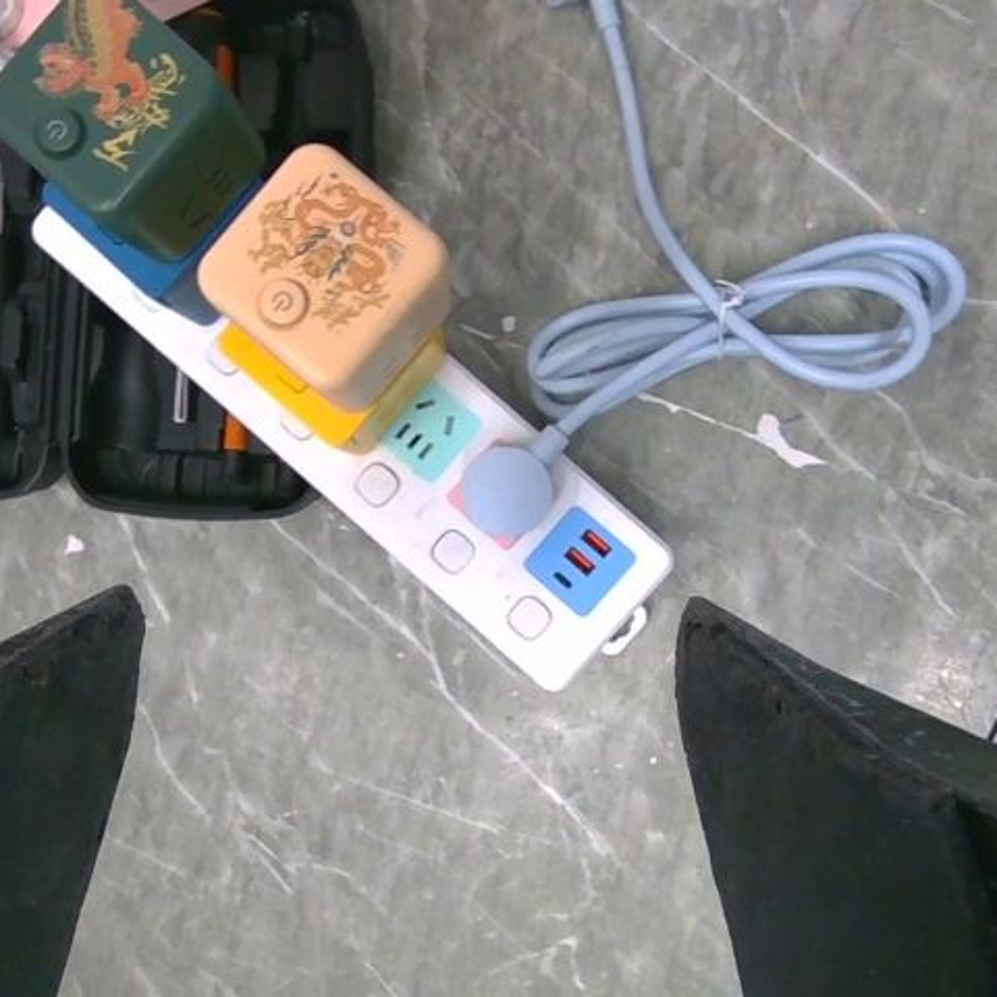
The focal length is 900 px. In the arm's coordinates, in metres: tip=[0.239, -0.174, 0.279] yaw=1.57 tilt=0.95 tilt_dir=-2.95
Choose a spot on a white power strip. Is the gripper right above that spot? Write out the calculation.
White power strip: at (547, 590)
Where the gripper would land: (578, 568)
Error right in the picture ≈ -0.013 m
Error up in the picture ≈ -0.010 m
Picture right, in the arm's axes = (cos(yaw), sin(yaw)) = (cos(1.57), sin(1.57)) = (0.001, 1.000)
Picture up, in the arm's axes = (-sin(yaw), cos(yaw)) = (-1.000, 0.001)
Move = error right * picture right + error up * picture up = -0.013 * (0.001, 1.000) + (-0.010) * (-1.000, 0.001) = (0.010, -0.013) m
Goal = tip + move = (0.239, -0.174) + (0.010, -0.013) = (0.249, -0.187) m
Distance to move = sqrt(0.010^2 + (-0.013)^2) = 0.016 m
Lined up (within 0.02 m)? 0.016 < 0.02, so yes
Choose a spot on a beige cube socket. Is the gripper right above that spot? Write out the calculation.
Beige cube socket: at (327, 275)
Where the gripper would land: (578, 568)
Error right in the picture ≈ -0.053 m
Error up in the picture ≈ 0.085 m
Picture right, in the arm's axes = (cos(yaw), sin(yaw)) = (cos(1.57), sin(1.57)) = (0.001, 1.000)
Picture up, in the arm's axes = (-sin(yaw), cos(yaw)) = (-1.000, 0.001)
Move = error right * picture right + error up * picture up = -0.053 * (0.001, 1.000) + 0.085 * (-1.000, 0.001) = (-0.085, -0.053) m
Goal = tip + move = (0.239, -0.174) + (-0.085, -0.053) = (0.154, -0.227) m
Distance to move = sqrt((-0.085)^2 + (-0.053)^2) = 0.100 m
Lined up (within 0.02 m)? 0.100 >= 0.02, so no
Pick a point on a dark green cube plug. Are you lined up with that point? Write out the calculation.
Dark green cube plug: at (106, 102)
Where the gripper would land: (578, 568)
Error right in the picture ≈ -0.114 m
Error up in the picture ≈ 0.135 m
Picture right, in the arm's axes = (cos(yaw), sin(yaw)) = (cos(1.57), sin(1.57)) = (0.001, 1.000)
Picture up, in the arm's axes = (-sin(yaw), cos(yaw)) = (-1.000, 0.001)
Move = error right * picture right + error up * picture up = -0.114 * (0.001, 1.000) + 0.135 * (-1.000, 0.001) = (-0.135, -0.114) m
Goal = tip + move = (0.239, -0.174) + (-0.135, -0.114) = (0.104, -0.288) m
Distance to move = sqrt((-0.135)^2 + (-0.114)^2) = 0.177 m
Lined up (within 0.02 m)? 0.177 >= 0.02, so no
